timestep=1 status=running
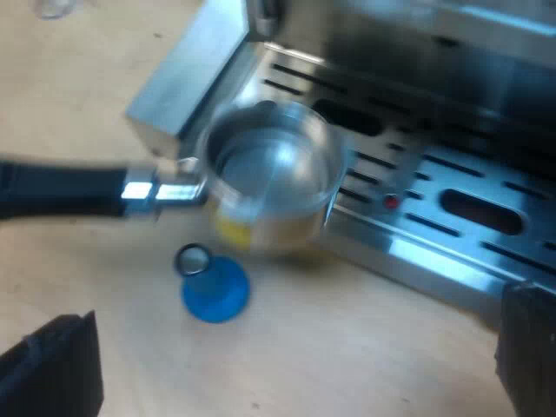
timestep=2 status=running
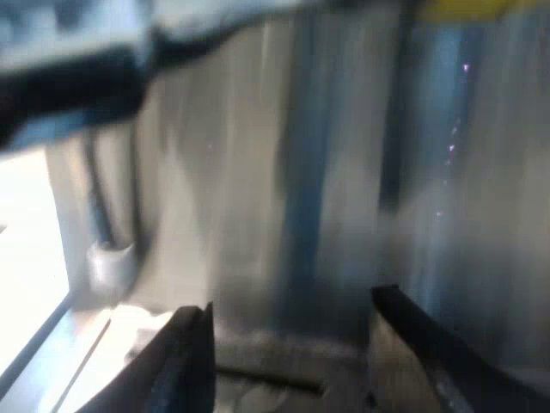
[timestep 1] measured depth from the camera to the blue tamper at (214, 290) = 14.2 inches.
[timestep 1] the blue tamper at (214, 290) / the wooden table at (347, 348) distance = 4.0 inches.
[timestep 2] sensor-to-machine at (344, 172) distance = 5.7 inches.
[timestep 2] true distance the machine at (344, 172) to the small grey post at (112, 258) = 3.1 inches.
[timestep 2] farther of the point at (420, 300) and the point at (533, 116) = The point at (420, 300).
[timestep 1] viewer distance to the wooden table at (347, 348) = 14.7 inches.
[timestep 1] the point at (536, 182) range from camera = 13.7 inches.
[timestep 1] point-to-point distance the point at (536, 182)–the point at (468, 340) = 4.5 inches.
